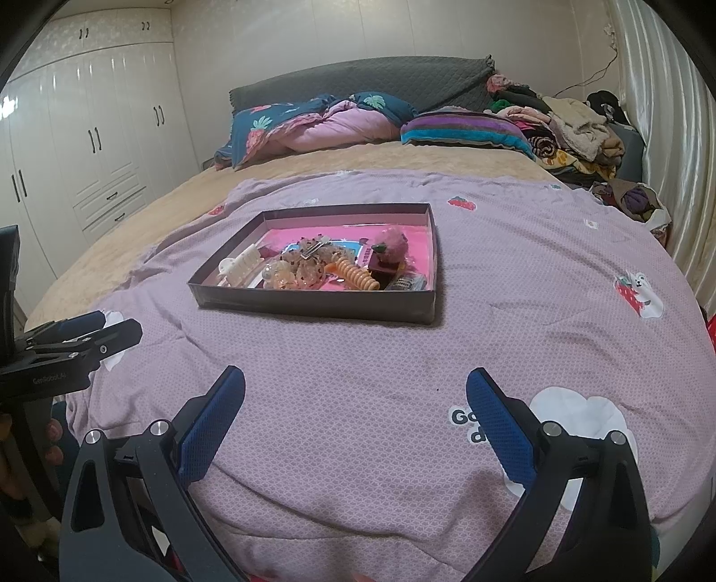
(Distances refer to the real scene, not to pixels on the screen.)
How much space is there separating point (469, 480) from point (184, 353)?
305mm

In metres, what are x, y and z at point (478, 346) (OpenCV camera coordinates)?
(0.111, 0.047, 0.228)

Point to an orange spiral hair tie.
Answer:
(356, 276)

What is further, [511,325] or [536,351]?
[511,325]

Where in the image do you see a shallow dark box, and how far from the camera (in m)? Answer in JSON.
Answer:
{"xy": [313, 309], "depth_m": 0.283}

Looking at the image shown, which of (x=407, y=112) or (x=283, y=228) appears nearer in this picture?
(x=283, y=228)

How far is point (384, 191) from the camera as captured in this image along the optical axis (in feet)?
1.87

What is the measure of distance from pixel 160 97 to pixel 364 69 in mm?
2005

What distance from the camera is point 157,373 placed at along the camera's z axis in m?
0.24

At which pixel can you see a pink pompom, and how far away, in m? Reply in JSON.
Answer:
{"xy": [394, 242], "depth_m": 0.280}

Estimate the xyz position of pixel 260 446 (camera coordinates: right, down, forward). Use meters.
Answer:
(-0.074, 0.118, 0.181)

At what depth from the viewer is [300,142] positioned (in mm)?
1220

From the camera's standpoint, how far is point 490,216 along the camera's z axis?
16.69 inches

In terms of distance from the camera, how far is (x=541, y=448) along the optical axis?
5.6 centimetres

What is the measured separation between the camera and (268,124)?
45.42 inches

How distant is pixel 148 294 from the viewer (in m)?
0.37

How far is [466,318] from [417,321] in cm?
5.0

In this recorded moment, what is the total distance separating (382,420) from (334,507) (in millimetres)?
75

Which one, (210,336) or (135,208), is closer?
(210,336)

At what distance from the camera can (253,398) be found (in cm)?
21.6
